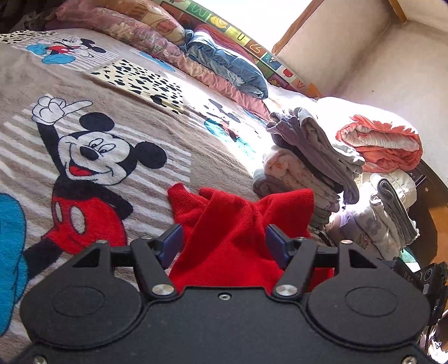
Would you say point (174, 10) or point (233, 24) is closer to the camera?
point (174, 10)

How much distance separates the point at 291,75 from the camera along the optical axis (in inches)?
58.85

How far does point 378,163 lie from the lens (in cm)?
78.3

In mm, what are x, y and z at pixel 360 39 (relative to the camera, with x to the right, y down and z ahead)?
(1297, -1349, 1324)

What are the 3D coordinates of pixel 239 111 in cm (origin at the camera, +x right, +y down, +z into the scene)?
(6.4, -32.3, 93.7)

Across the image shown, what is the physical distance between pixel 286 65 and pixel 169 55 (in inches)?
40.92

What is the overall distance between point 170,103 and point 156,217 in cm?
36.9

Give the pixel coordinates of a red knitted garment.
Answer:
(233,224)

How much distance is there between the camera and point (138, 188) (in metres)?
0.23

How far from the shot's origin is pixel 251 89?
1.11 m

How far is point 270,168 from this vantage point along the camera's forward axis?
41.3 centimetres

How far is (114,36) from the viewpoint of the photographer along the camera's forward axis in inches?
28.70

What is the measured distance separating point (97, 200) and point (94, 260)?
133mm

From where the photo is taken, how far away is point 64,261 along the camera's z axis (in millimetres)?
121

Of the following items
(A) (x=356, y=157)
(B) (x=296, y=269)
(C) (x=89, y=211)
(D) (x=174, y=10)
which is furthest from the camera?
(D) (x=174, y=10)

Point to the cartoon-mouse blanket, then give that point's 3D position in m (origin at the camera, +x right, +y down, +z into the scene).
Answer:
(118, 92), at (-0.232, -0.190, 0.381)

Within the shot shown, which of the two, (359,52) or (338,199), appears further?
(359,52)

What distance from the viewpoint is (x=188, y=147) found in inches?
15.02

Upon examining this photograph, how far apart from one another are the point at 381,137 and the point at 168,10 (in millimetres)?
1497
